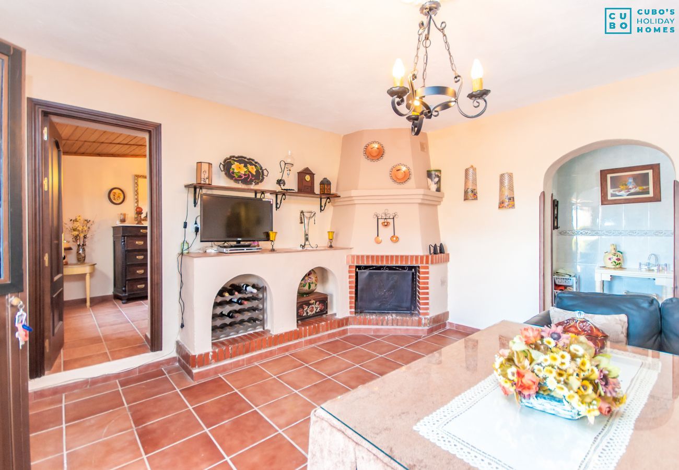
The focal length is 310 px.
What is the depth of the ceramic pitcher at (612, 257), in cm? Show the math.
Opposite edges: (613, 243), (613, 268)
True size ≈ 28.3 cm
Apparent size = 268 - 243 = 25 px
Distance from the camera = focal length * true size / apparent size = 310 * 28.3 / 25 = 350.9 cm
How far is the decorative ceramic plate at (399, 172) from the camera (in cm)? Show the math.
Opposite edges: (389, 174), (411, 174)
True size ≈ 27.1 cm
Apparent size = 411 - 389 = 22 px
Distance from the camera = focal length * true size / apparent size = 310 * 27.1 / 22 = 381.9 cm
